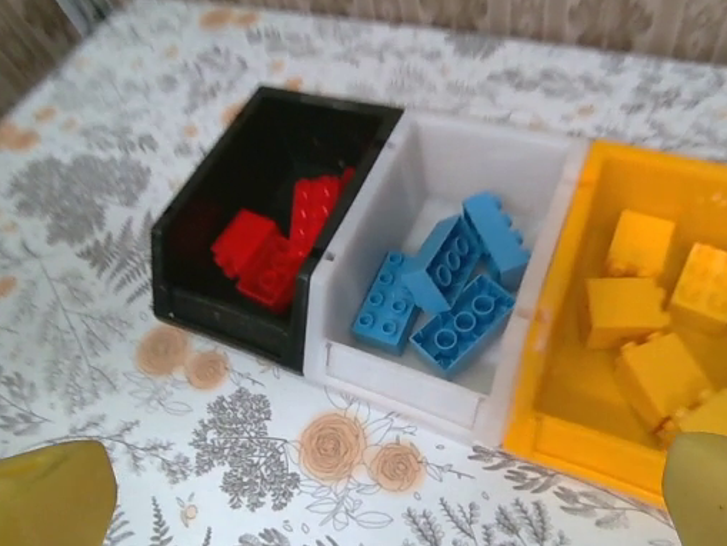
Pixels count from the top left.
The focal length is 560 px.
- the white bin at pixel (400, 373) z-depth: 0.307 meters.
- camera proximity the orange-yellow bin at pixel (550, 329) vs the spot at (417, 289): The orange-yellow bin at pixel (550, 329).
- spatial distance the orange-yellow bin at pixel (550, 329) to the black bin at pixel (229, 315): 0.197 meters.
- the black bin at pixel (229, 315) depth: 0.358 meters.
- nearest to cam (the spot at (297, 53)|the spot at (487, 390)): The spot at (487, 390).
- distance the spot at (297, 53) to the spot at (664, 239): 0.395 meters.
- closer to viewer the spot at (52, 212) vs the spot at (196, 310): The spot at (196, 310).
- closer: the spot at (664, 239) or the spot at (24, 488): The spot at (24, 488).
